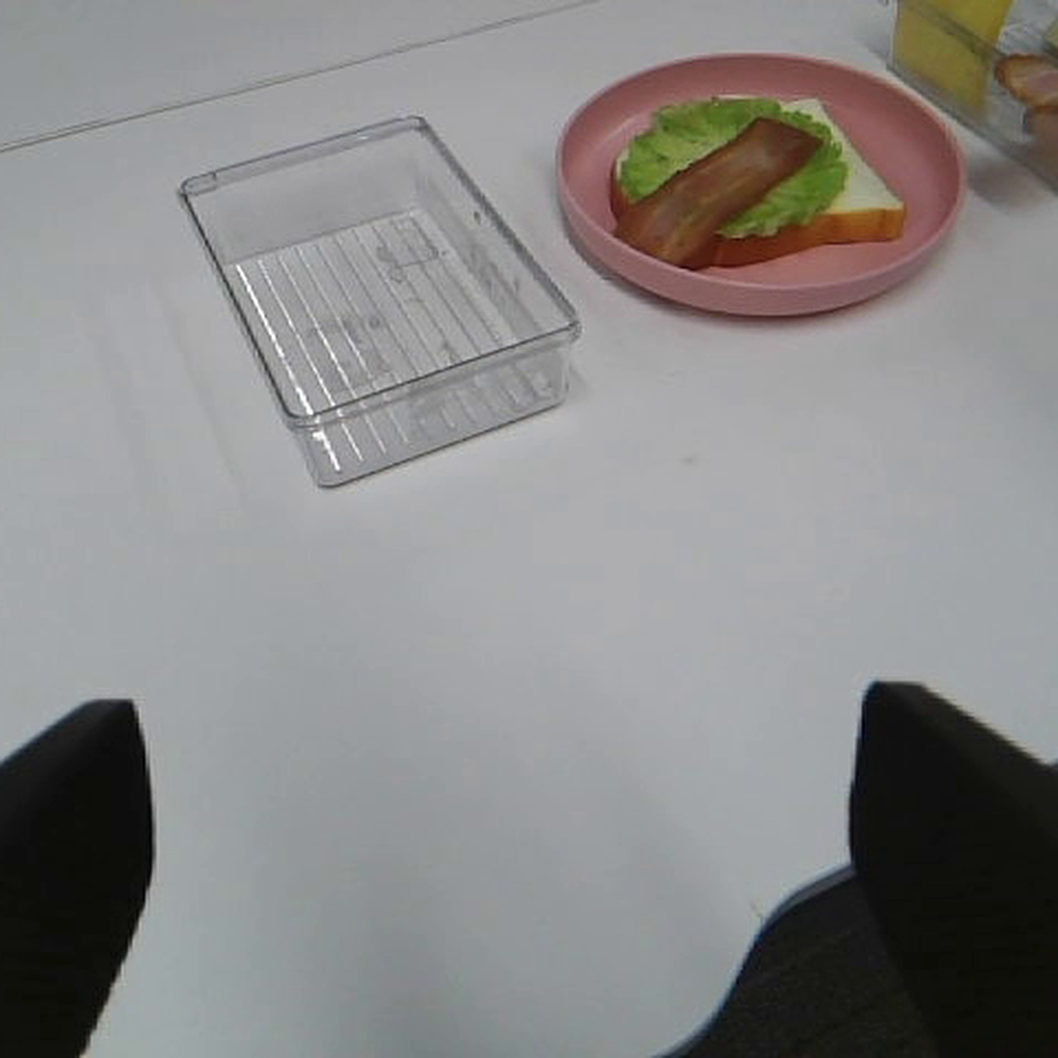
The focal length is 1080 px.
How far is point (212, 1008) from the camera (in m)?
0.332
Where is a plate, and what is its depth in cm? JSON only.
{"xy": [902, 137], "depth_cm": 59.2}
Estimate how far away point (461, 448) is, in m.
0.483
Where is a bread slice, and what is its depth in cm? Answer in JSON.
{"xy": [867, 210], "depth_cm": 54.6}
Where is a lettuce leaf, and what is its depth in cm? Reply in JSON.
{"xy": [691, 131], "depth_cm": 58.9}
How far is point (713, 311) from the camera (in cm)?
53.5
